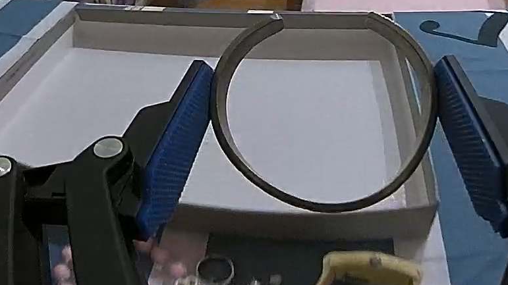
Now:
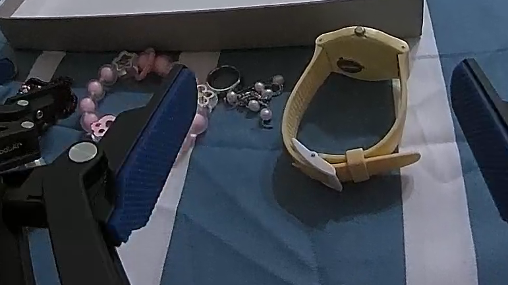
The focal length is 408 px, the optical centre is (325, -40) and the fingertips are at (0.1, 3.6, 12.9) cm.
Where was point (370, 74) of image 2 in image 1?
[376, 284]
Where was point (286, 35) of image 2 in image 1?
[284, 233]
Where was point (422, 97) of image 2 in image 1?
out of view
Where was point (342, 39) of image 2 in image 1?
[352, 264]
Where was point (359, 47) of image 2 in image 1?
[370, 270]
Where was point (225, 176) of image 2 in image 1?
out of view
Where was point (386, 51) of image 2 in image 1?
[399, 276]
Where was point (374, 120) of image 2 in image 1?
out of view
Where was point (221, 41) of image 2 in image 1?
[210, 226]
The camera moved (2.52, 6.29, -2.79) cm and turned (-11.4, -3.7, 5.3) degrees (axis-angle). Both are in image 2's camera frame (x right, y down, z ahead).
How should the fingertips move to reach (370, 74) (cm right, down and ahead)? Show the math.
Match in image 1: (376, 284)
Lens distortion: too large to triangulate
Estimated depth ≈ 20.5 cm
Right of the camera ≈ 2.3 cm
Down from the camera ≈ 5.9 cm
From the fingertips = (right, down, depth) − fingertips = (2.3, 5.9, 20.5) − (0.1, 3.6, 12.9) = (2.2, 2.3, 7.6) cm
Between the fingers? no
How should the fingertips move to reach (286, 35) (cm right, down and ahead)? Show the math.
Match in image 1: (284, 233)
Lens distortion: too large to triangulate
Estimated depth ≈ 23.1 cm
Right of the camera = (x − centre x) × depth / focal length = (286 − 325) × 23.1 / 408 = -2.2 cm
Down from the camera = (y − centre y) × depth / focal length = (35 − (-40)) × 23.1 / 408 = 4.2 cm
From the fingertips = (right, down, depth) − fingertips = (-2.2, 4.2, 23.1) − (0.1, 3.6, 12.9) = (-2.3, 0.6, 10.2) cm
Between the fingers? no
